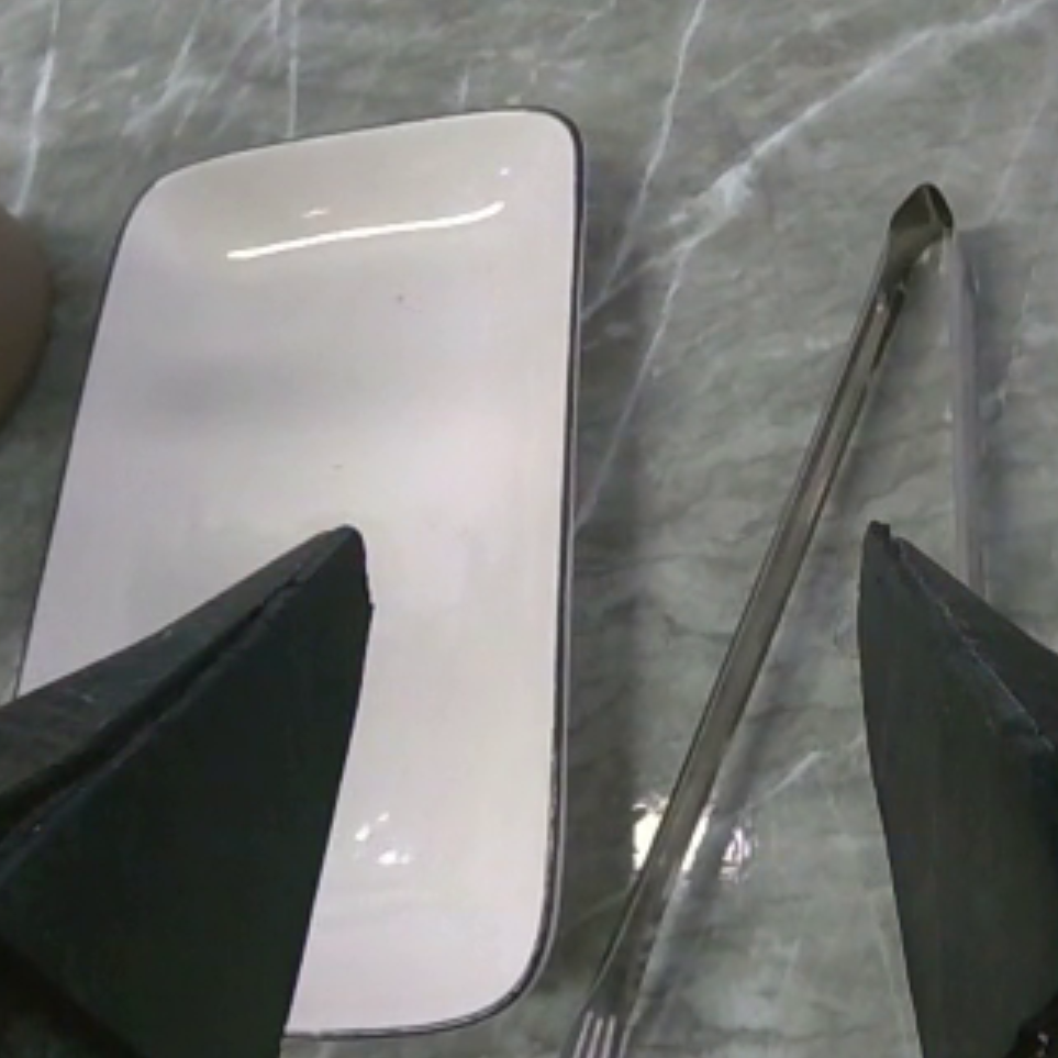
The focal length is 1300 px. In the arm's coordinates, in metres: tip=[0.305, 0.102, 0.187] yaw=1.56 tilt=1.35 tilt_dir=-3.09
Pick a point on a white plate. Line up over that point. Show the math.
White plate: at (337, 321)
Where the gripper would land: (852, 818)
Error right in the image ~ -0.145 m
Error up in the image ~ 0.148 m
Image right, in the arm's axes = (cos(yaw), sin(yaw)) = (cos(1.56), sin(1.56)) = (0.011, 1.000)
Image up, in the arm's axes = (-sin(yaw), cos(yaw)) = (-1.000, 0.011)
Move = error right * image right + error up * image up = -0.145 * (0.011, 1.000) + 0.148 * (-1.000, 0.011) = (-0.150, -0.143) m
Goal = tip + move = (0.305, 0.102) + (-0.150, -0.143) = (0.155, -0.041) m
Length of the move = sqrt((-0.150)**2 + (-0.143)**2) = 0.207 m
Lined up to begin with (within 0.02 m)? 0.207 >= 0.02, so no
